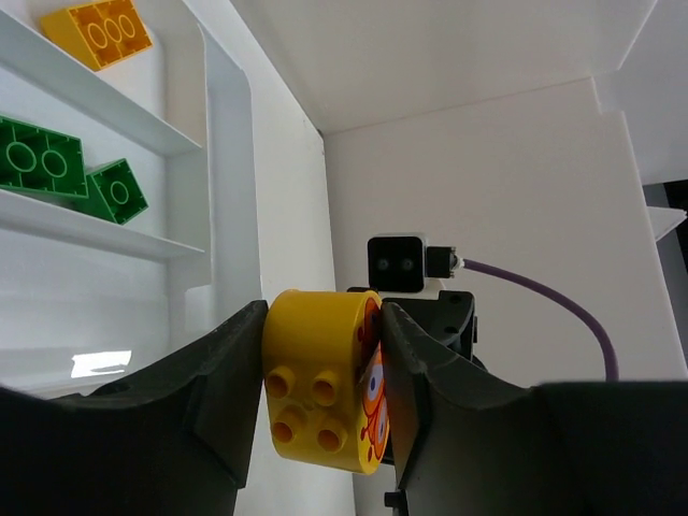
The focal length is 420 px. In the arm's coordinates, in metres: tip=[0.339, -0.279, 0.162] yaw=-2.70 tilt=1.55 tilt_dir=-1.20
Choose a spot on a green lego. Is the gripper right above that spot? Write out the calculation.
Green lego: at (41, 160)
Going straight down, the gripper lands at: (4, 358)
Error right in the picture ≈ -0.041 m, after correcting for the viewing angle (in raw pixels, the point is right of the landing spot)
Error up in the picture ≈ 0.076 m
Picture right, in the arm's axes = (cos(yaw), sin(yaw)) = (cos(-2.70), sin(-2.70)) = (-0.904, -0.427)
Picture up, in the arm's axes = (-sin(yaw), cos(yaw)) = (0.427, -0.904)
Move = error right * picture right + error up * picture up = -0.041 * (-0.904, -0.427) + 0.076 * (0.427, -0.904) = (0.070, -0.051) m
Target = tip + move = (0.339, -0.279) + (0.070, -0.051) = (0.409, -0.330) m
Distance to move = sqrt(0.070^2 + (-0.051)^2) = 0.087 m
Lined up (within 0.02 m)? 0.087 >= 0.02, so no
